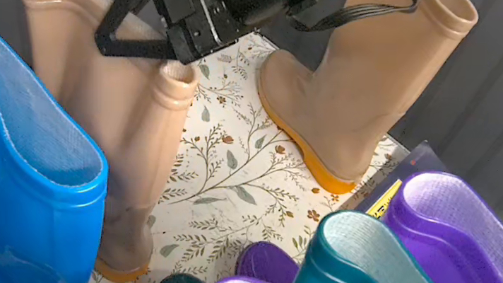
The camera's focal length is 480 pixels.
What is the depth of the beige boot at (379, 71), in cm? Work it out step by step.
Actual size ~ 26.6 cm
Opposite edges: (291, 137), (472, 3)
Size in the image = sqrt((472 - 291)**2 + (137 - 3)**2) = 225 px
Distance = focal length * actual size / size in the image = 480 * 26.6 / 225 = 56.7 cm
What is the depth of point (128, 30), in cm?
29.7
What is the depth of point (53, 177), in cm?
24.3
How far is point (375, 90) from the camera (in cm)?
50.6
